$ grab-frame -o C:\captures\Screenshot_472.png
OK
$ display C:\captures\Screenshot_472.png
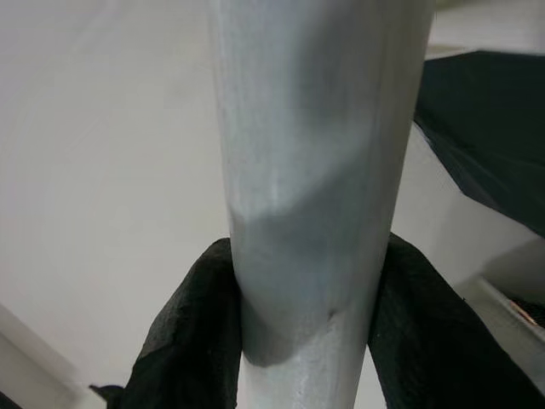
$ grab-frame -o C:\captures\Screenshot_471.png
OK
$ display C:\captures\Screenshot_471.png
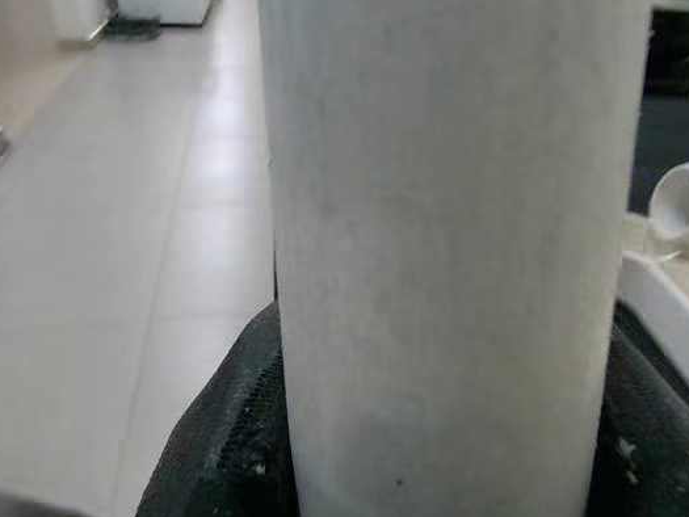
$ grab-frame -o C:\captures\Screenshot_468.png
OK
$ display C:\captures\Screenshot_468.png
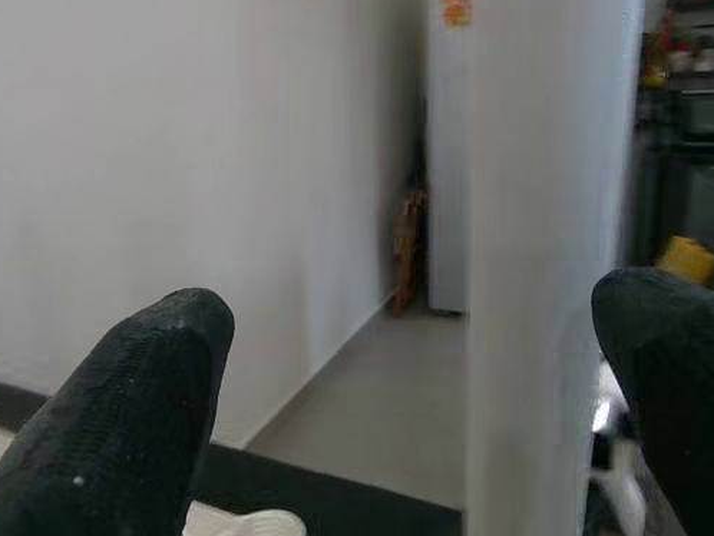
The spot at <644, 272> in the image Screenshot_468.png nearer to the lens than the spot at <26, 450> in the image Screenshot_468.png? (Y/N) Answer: N.
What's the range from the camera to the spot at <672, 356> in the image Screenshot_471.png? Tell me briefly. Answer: 27.6 centimetres or so.
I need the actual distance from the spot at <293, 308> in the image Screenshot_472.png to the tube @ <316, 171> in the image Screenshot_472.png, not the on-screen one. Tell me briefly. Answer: Close to 2.9 centimetres.
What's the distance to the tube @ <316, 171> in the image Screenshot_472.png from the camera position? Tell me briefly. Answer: Estimated at 5.8 centimetres.
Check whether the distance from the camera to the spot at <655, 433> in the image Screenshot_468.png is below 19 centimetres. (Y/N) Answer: Y.
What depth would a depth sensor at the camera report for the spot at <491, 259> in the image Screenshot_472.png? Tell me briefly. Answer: About 86.7 centimetres.
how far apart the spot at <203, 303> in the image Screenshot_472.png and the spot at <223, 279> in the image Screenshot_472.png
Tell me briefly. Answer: Approximately 0.9 centimetres.
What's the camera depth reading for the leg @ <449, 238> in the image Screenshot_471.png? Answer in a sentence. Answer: The camera is 5.2 centimetres from the leg @ <449, 238> in the image Screenshot_471.png.
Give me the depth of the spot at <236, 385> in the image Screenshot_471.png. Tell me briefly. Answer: 6.6 centimetres, roughly.
